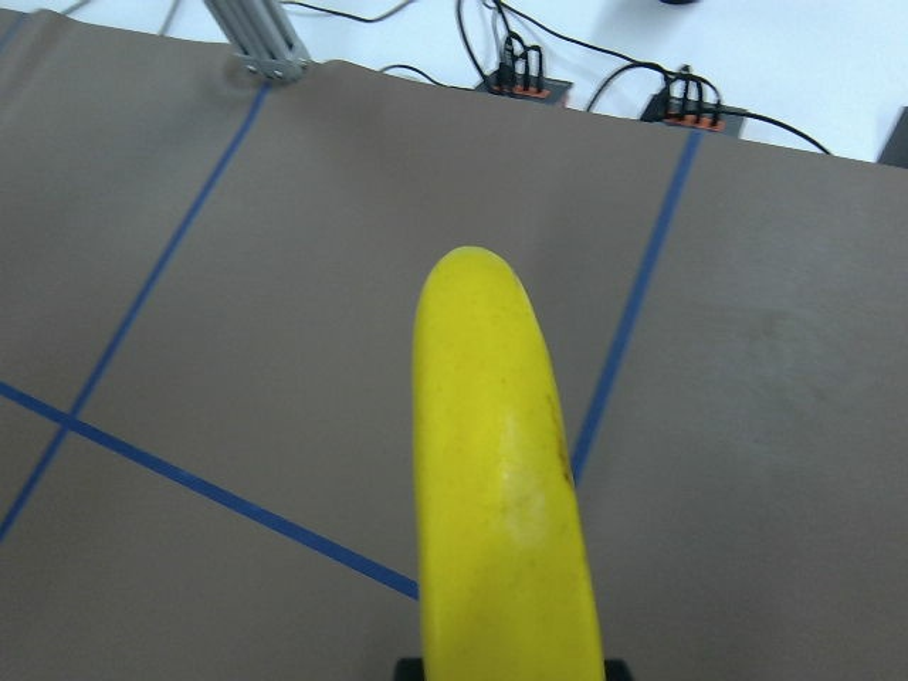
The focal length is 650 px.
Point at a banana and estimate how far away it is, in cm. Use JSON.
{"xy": [505, 589], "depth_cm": 12.3}
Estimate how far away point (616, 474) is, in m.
0.433
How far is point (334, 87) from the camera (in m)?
0.651
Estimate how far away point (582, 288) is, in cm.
50.0
